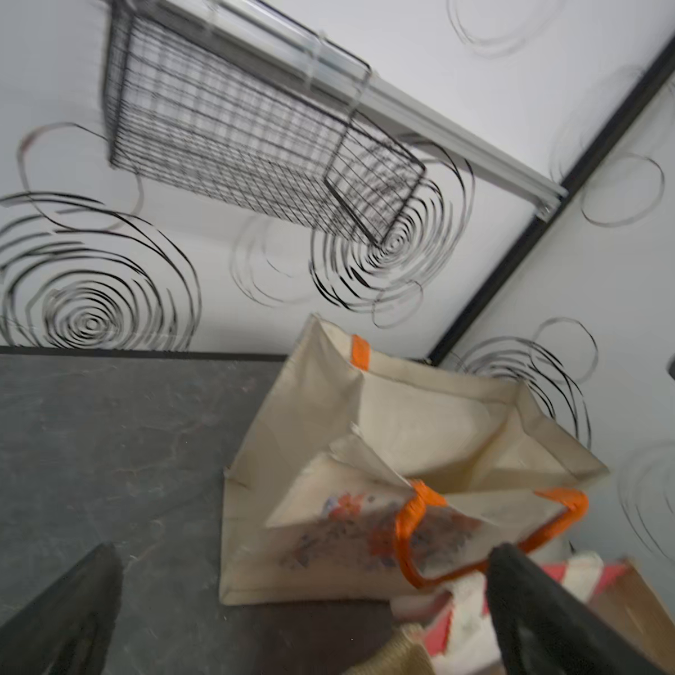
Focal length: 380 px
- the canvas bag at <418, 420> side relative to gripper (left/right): Right
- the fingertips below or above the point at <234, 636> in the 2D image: Above
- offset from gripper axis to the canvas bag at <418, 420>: 0.137m to the right, 0.200m down
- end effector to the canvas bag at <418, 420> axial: 0.307m
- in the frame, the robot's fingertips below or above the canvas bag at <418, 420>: Below
